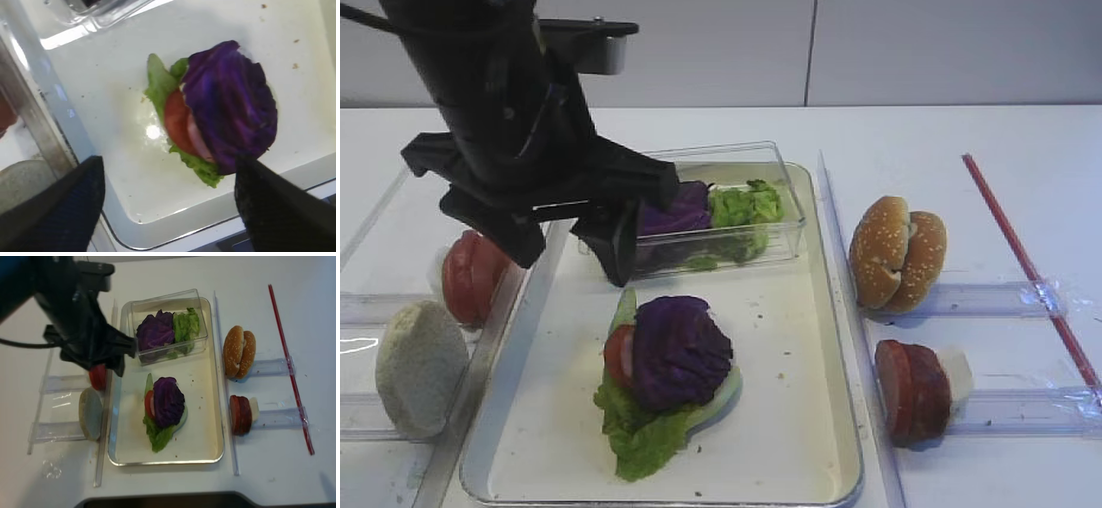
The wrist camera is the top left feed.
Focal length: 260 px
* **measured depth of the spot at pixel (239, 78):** 18.3 cm
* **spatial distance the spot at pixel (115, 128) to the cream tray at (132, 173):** 4.7 cm
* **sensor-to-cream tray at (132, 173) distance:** 24.4 cm
